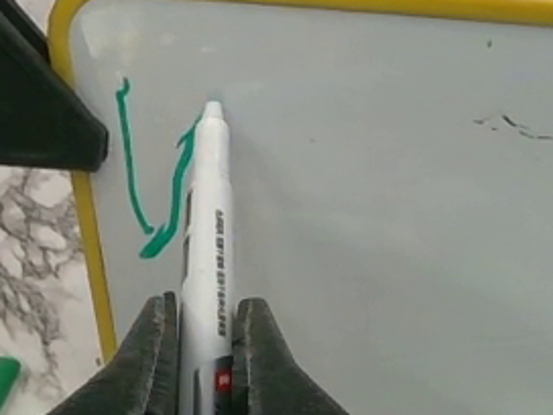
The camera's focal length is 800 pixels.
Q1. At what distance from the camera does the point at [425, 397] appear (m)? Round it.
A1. 0.22

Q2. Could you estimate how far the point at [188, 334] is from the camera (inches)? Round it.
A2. 5

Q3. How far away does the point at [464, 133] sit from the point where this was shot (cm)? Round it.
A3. 17

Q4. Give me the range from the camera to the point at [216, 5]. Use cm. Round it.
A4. 18

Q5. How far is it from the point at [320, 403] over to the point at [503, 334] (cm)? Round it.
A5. 11

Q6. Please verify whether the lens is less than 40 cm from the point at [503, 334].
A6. Yep

